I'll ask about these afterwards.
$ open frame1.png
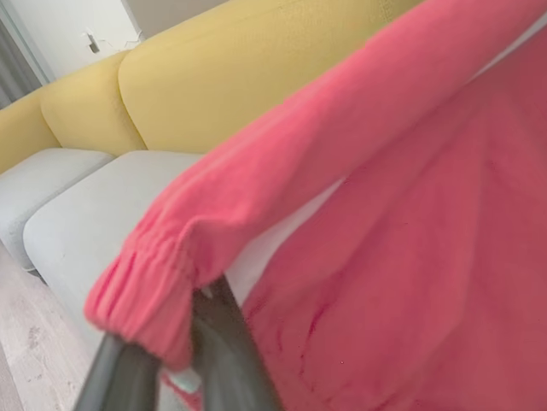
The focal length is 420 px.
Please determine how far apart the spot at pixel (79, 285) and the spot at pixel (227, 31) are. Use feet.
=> 2.2 feet
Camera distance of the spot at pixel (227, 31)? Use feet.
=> 3.2 feet
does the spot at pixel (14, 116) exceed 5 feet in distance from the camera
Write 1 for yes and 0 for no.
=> 1
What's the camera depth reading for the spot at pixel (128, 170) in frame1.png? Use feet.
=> 4.3 feet
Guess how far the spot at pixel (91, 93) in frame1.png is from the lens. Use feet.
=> 5.4 feet
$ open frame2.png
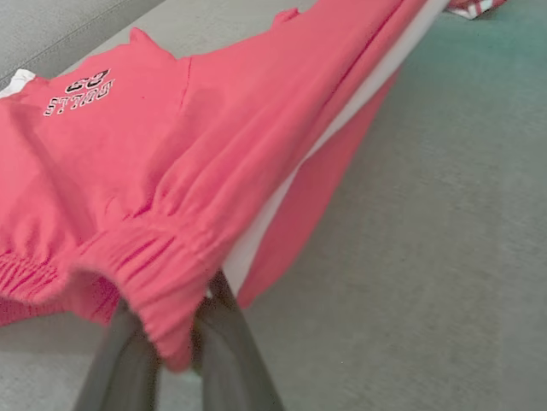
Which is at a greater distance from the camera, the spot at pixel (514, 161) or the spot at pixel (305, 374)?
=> the spot at pixel (514, 161)
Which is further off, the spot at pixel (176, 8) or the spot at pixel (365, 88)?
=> the spot at pixel (176, 8)
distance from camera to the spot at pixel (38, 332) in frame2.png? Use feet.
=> 0.6 feet
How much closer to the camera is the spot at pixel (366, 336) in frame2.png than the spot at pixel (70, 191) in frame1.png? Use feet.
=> 3.8 feet
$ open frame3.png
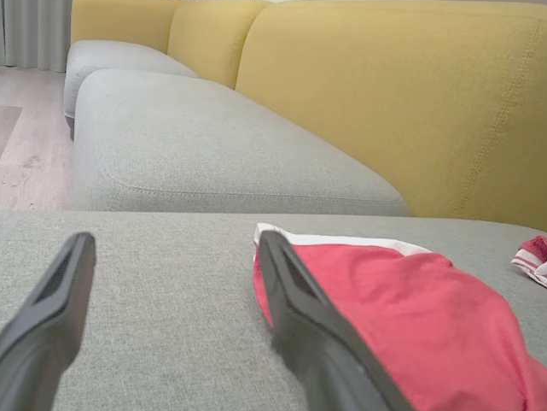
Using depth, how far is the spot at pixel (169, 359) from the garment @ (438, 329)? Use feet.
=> 0.5 feet
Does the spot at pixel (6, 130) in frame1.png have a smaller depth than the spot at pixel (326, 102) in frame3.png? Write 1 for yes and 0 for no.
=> 0
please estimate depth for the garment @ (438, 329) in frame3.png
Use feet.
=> 0.9 feet
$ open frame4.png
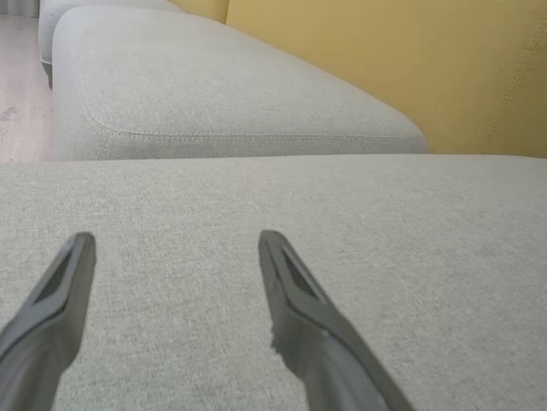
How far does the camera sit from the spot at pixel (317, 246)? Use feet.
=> 0.8 feet
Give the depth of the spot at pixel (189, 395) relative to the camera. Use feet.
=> 0.5 feet
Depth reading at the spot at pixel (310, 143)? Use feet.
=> 2.0 feet
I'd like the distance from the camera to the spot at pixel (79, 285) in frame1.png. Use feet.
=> 2.7 feet
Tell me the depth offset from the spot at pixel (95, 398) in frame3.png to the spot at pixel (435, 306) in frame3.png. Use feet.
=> 0.3 feet
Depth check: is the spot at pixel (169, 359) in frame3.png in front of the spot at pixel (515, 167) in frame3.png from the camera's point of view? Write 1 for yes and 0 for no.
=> 1
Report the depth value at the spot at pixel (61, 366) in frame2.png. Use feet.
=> 0.6 feet
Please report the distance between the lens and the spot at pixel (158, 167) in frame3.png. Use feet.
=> 2.0 feet
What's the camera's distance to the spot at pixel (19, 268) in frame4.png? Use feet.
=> 0.6 feet
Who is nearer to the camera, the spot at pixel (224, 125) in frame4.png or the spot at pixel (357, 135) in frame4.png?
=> the spot at pixel (224, 125) in frame4.png
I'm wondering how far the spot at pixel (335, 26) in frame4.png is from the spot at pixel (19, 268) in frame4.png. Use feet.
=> 3.1 feet
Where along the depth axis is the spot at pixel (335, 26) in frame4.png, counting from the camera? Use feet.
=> 3.3 feet
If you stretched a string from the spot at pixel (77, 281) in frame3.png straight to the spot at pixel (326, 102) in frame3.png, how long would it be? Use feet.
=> 3.6 feet
